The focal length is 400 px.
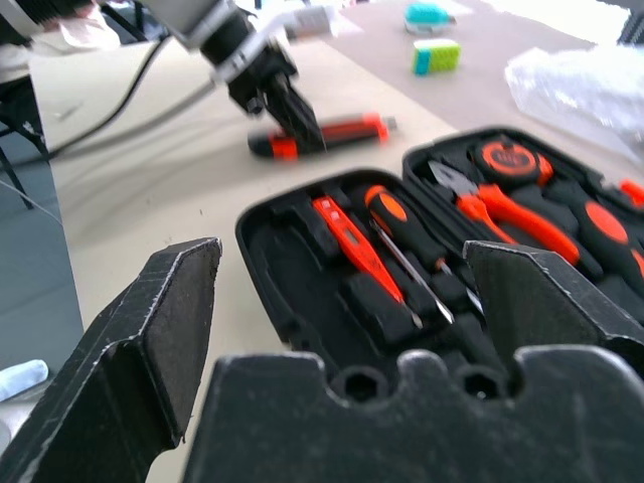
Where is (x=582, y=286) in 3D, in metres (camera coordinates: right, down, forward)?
(0.045, 0.008, 0.067)

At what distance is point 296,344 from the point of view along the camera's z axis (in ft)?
0.713

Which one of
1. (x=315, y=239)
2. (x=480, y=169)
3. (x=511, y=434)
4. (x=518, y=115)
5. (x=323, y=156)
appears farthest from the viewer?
(x=518, y=115)

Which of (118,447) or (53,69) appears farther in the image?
(53,69)

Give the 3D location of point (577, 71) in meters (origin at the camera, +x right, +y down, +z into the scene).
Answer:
(0.299, -0.190, 0.462)

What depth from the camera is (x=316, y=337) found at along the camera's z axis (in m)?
0.221

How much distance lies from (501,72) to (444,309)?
43.2 centimetres

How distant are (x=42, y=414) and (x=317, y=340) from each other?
0.579ft

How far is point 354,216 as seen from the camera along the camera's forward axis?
0.306 metres

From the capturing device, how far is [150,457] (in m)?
0.064

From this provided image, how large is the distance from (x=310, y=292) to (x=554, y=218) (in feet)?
0.613

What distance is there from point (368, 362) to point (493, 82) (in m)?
0.443

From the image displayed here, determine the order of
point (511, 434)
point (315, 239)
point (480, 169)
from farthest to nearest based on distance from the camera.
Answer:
point (480, 169), point (315, 239), point (511, 434)

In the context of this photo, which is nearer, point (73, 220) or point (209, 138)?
point (73, 220)

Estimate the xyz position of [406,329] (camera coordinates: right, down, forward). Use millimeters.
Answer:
(51, 54, 234)

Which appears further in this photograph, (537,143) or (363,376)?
(537,143)

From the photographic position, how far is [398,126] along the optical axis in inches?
17.07

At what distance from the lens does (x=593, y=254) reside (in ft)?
0.898

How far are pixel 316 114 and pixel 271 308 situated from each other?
0.277 meters

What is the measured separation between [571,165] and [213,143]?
326mm

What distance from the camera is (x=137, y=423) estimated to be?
6.0cm

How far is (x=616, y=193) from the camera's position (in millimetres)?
312

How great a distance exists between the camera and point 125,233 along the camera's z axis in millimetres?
313
